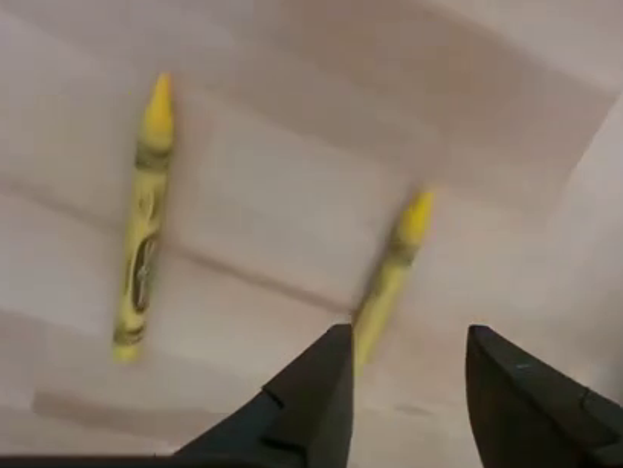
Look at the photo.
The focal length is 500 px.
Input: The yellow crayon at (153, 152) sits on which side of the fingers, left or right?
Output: Confirmed: left.
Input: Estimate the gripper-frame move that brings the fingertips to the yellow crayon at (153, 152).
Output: It's 7.0 cm to the left, 3.9 cm up and 4.0 cm forward in the gripper's frame.
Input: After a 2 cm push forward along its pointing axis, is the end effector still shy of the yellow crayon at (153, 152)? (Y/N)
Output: Y
